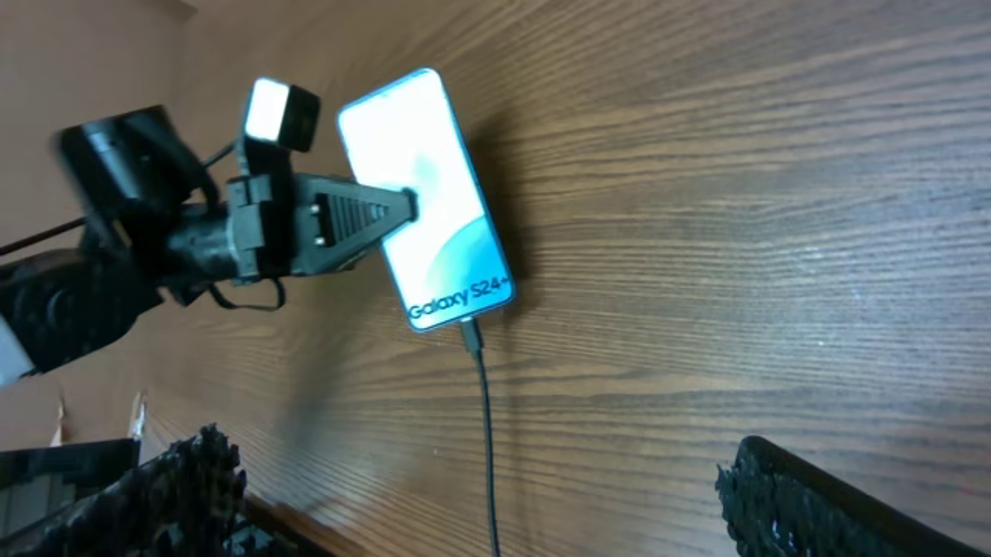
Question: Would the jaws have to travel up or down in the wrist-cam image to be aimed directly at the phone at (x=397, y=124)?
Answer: up

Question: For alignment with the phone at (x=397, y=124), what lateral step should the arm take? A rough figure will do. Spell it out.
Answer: six centimetres left

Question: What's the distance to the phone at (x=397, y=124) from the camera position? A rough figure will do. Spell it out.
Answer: thirty-two centimetres

